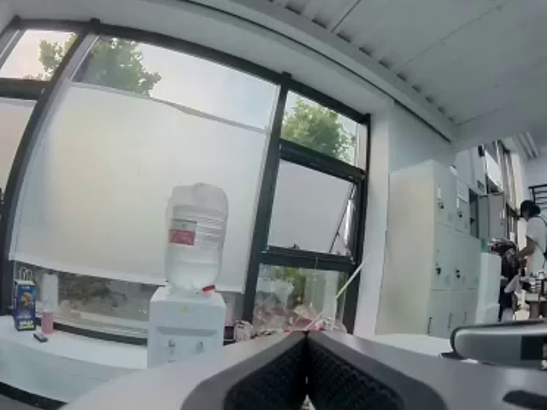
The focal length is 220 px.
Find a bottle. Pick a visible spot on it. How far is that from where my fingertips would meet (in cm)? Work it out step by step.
Where the fingertips would meet: pixel (319, 326), depth ≈ 11.0 cm
Bottle: pixel (196, 215), depth ≈ 84.0 cm
Ahead = object depth − fingertip depth = 84.0 − 11.0 = 73.0 cm
Right of the fingertips ≈ -44.4 cm
Down from the fingertips ≈ -9.2 cm
Total distance = √(ahead² + right² + down²) = √(73.0² + (-44.4)² + (-9.2)²) = 85.9 cm
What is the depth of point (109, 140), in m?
1.114
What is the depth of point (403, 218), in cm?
155.9
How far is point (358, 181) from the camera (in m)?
1.981
